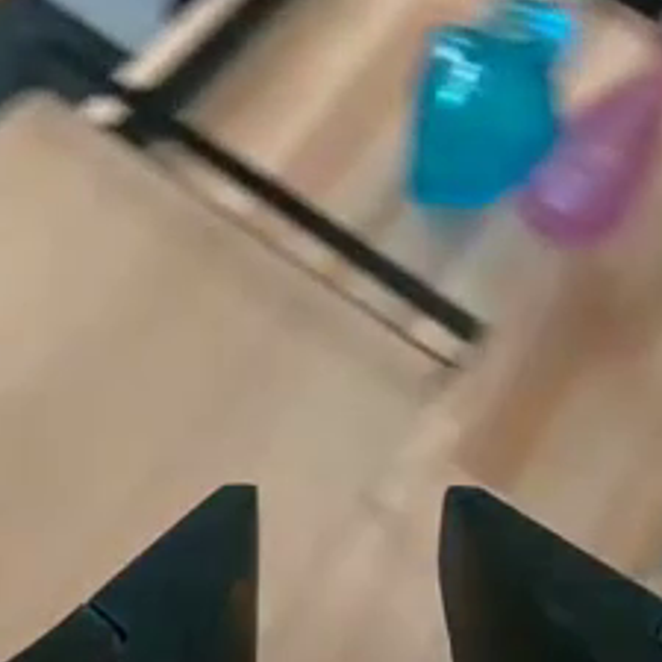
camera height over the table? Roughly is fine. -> 32cm
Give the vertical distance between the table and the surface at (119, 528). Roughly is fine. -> 0cm
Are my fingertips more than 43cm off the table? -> No
